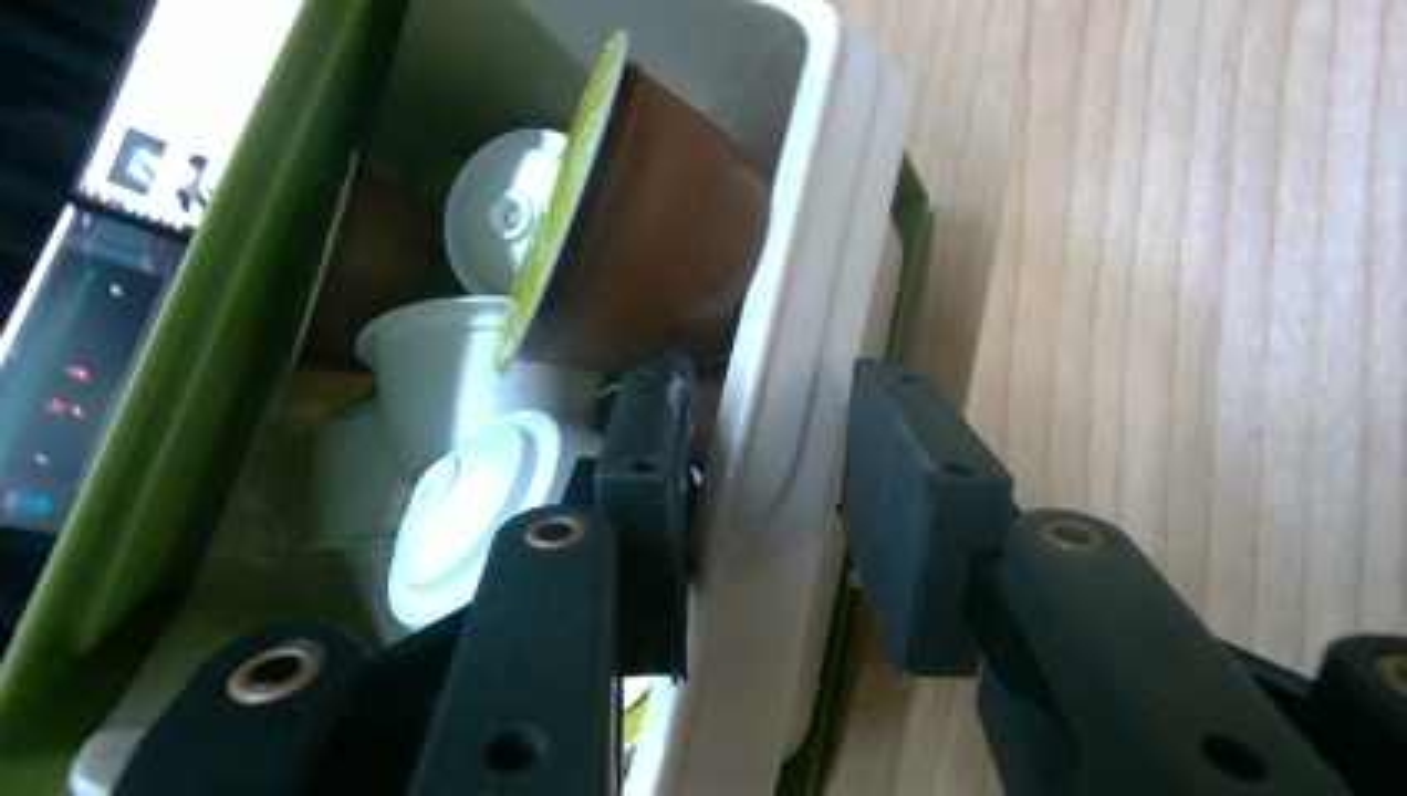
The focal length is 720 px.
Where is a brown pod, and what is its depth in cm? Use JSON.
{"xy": [648, 290], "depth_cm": 9.5}
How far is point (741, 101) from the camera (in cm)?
13.8
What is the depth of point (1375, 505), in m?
0.087
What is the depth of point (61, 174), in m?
1.821
